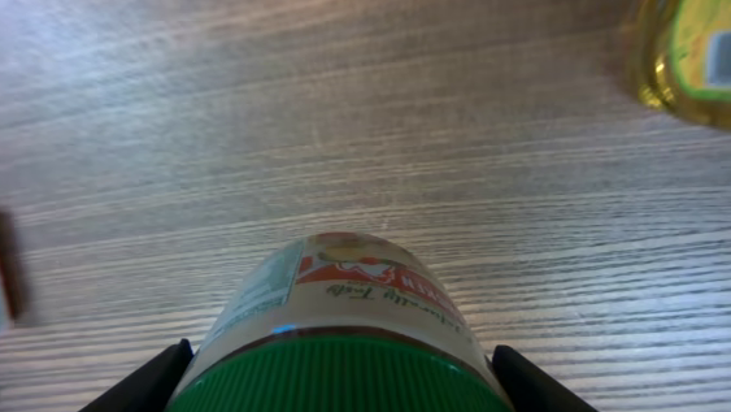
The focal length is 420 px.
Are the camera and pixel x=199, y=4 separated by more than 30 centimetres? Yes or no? No.
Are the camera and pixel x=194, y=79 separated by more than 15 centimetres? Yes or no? Yes.
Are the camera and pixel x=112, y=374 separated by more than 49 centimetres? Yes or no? No.
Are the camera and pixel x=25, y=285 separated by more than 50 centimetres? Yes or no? No.
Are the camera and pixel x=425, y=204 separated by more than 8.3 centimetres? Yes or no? Yes.
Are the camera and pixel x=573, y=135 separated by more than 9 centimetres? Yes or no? Yes.
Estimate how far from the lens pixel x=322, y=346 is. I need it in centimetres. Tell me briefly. I'd say 6.5 centimetres.
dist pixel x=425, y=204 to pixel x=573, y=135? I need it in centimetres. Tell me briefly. I get 7.0 centimetres.
